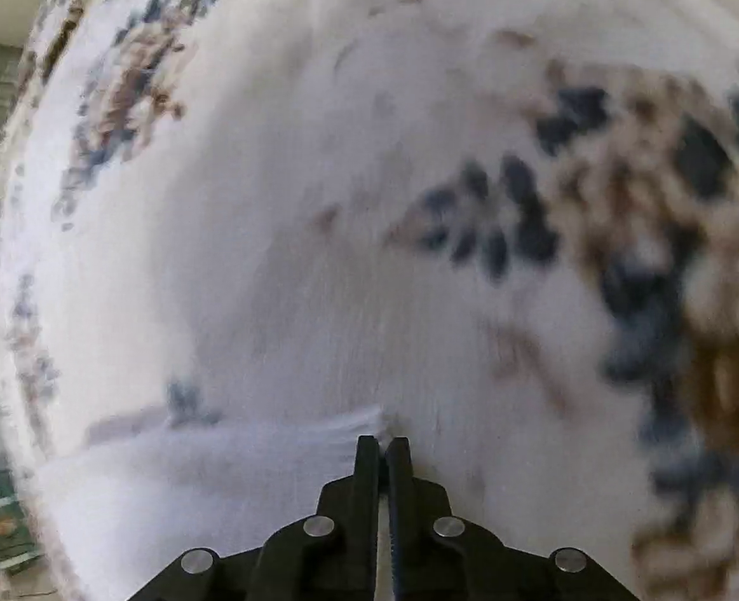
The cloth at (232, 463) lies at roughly 12.5 cm from the camera.
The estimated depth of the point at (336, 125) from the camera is 10.7 cm.
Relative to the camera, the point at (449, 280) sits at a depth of 9.3 cm.
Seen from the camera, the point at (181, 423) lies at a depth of 14.0 cm.
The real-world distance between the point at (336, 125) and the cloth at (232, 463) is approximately 11.6 cm.
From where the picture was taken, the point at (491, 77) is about 8.5 cm away.
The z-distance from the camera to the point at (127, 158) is 16.7 cm.
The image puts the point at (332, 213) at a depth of 10.9 cm.
